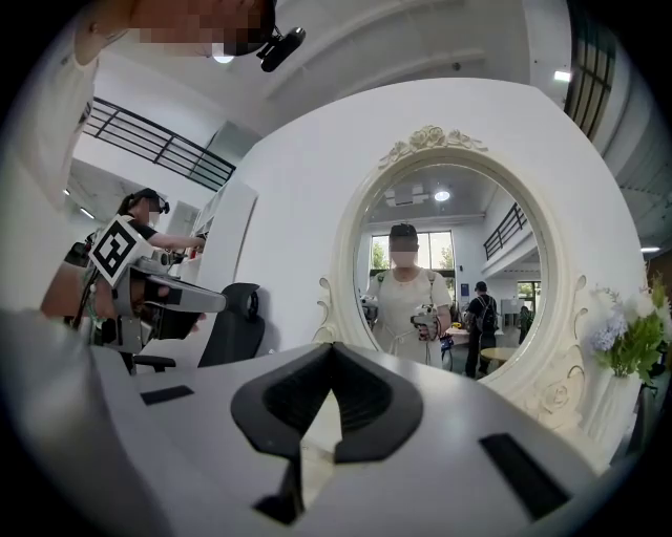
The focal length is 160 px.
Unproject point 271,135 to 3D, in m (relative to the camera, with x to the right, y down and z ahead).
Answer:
(-0.945, -1.886, 1.834)

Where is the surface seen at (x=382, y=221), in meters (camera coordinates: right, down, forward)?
(0.130, -0.121, 0.426)

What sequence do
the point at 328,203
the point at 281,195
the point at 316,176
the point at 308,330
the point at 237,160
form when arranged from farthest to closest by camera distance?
the point at 237,160
the point at 281,195
the point at 316,176
the point at 328,203
the point at 308,330

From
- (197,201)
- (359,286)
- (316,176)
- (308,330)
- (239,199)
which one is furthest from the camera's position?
(197,201)

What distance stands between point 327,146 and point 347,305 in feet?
2.831

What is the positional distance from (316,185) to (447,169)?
559mm

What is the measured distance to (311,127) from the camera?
3.318 feet

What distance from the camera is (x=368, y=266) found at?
1.350 ft

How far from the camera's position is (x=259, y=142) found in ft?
7.213

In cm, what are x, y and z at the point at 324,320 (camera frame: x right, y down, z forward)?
(-3.0, 14.4, 39.8)

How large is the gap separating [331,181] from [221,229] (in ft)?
2.742

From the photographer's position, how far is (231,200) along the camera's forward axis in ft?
3.279

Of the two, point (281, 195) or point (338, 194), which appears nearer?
point (338, 194)

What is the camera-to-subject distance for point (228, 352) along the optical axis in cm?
58.9

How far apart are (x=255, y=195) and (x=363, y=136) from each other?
0.976 m

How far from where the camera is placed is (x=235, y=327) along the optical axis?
650 mm

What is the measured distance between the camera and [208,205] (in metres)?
1.249

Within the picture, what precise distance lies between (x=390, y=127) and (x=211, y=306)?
2.669ft

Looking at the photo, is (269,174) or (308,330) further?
(269,174)

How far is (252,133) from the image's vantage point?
2976 mm

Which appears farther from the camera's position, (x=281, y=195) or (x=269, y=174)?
(x=269, y=174)

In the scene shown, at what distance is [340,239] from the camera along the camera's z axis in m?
0.424

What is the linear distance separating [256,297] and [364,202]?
0.689m
